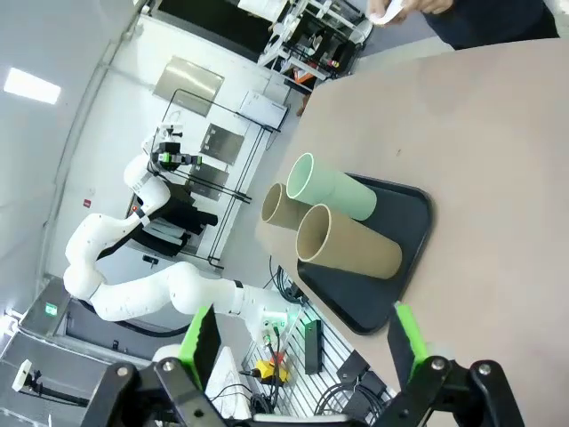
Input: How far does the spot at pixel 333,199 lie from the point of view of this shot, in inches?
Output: The camera is 21.9 in from the spot at pixel 333,199.
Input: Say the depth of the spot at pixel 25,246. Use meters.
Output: Approximately 3.009 m.
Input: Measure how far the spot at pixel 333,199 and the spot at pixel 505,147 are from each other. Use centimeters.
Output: Estimated: 30.3 cm.
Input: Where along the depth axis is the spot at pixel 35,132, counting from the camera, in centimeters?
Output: Approximately 240.8 cm.
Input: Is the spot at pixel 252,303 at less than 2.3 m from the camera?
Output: Yes.
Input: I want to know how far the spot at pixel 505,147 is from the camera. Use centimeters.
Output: The depth is 36.9 cm.
